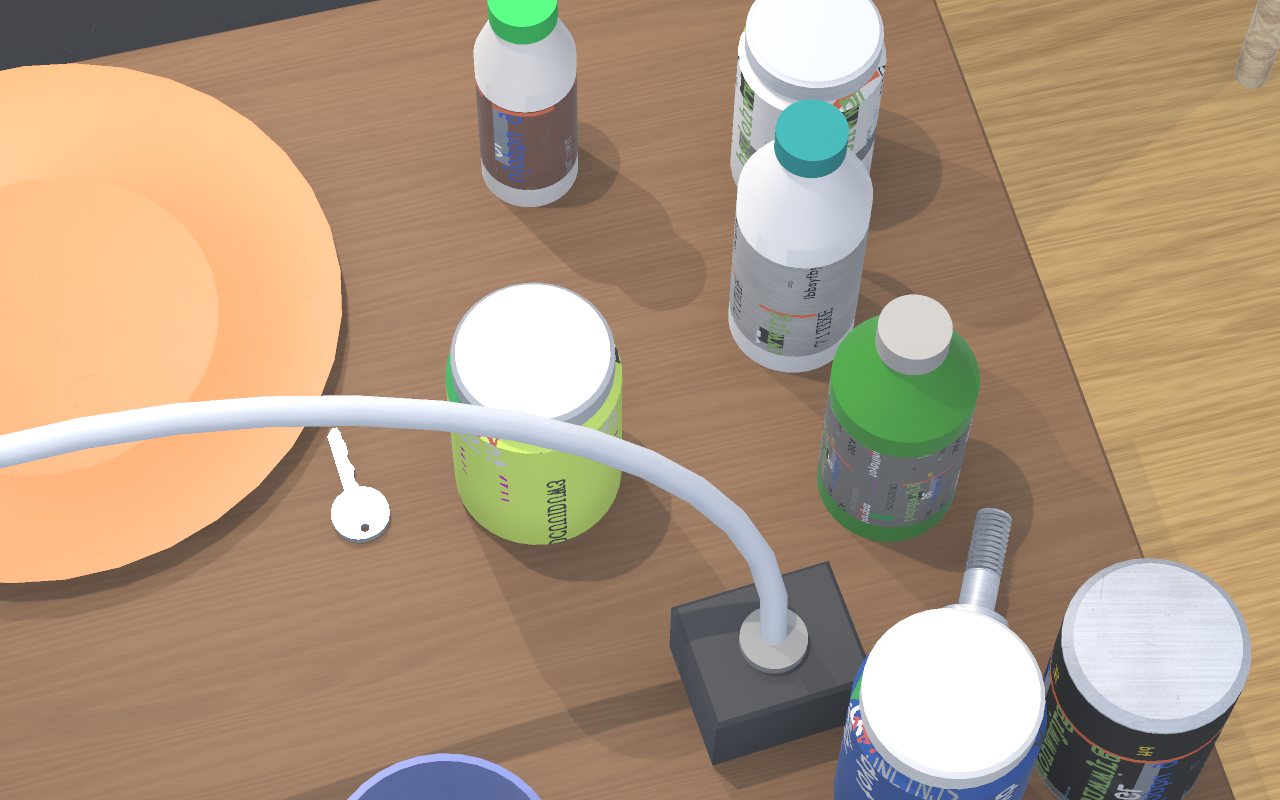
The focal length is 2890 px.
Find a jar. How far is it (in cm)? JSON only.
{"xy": [943, 713], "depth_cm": 109.9}
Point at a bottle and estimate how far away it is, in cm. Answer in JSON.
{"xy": [526, 102], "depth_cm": 126.5}
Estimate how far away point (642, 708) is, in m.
1.225
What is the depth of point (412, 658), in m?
1.235
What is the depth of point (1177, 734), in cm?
111.1
